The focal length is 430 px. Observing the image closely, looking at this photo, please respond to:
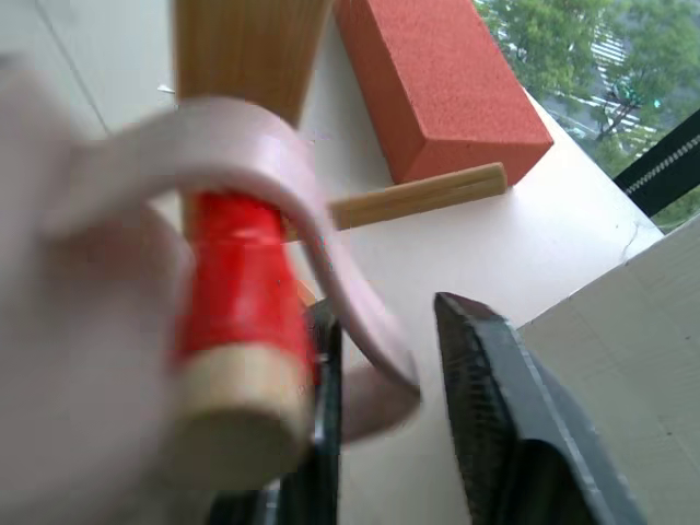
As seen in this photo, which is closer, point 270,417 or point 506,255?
point 270,417

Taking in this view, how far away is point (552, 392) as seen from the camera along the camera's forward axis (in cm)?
6.2

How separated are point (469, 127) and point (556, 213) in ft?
0.35

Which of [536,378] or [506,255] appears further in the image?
[506,255]

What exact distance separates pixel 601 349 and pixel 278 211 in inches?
5.97

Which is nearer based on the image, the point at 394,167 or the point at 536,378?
the point at 536,378

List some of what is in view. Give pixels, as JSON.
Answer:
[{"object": "red peg", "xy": [235, 295]}]

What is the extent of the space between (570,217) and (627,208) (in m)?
0.08

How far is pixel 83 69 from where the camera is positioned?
0.843ft

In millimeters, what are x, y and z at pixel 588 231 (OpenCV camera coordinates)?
(189, -24, 331)

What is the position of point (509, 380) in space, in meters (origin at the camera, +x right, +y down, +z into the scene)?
(0.024, 0.017, 0.063)

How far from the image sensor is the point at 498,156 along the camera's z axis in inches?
11.68

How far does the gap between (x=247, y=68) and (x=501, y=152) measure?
251 mm

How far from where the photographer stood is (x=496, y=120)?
29.4cm

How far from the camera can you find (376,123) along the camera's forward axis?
0.32m

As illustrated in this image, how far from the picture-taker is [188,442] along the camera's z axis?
0.157ft

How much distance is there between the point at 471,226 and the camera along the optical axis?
288 mm

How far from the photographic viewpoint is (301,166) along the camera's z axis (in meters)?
0.07
